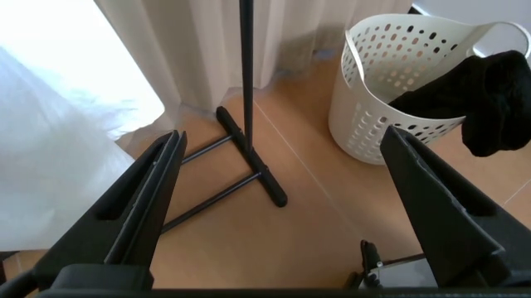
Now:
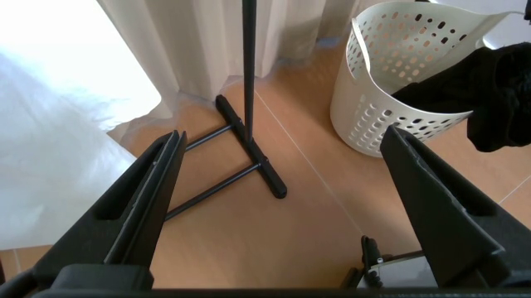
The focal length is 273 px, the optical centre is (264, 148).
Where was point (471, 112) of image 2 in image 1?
[464, 117]
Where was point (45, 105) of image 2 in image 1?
[58, 112]
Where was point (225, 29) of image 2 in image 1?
[225, 43]
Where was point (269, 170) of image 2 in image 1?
[269, 178]
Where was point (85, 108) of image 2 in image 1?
[92, 117]
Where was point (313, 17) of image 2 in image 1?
[309, 30]
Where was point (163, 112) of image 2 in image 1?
[165, 123]
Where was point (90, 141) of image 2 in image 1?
[98, 148]
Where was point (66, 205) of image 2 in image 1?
[74, 209]
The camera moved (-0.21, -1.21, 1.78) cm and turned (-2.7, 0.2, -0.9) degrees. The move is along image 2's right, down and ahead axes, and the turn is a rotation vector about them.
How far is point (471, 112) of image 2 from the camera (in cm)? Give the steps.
In image 1: (464, 117)
Lens distortion: small
Corrected for the turn = (464, 117) rotated by (2.7, -0.2, 0.9) degrees = (464, 107)
Parallax in x = 464 - 471 = -7 px, too small to triangulate
Estimated depth ≈ 59.9 cm
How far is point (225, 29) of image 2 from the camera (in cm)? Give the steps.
In image 1: (225, 43)
Lens distortion: small
Corrected for the turn = (225, 43) rotated by (2.7, -0.2, 0.9) degrees = (225, 27)
Parallax in y = 27 - 29 = -2 px, too small to triangulate
Estimated depth ≈ 80.2 cm
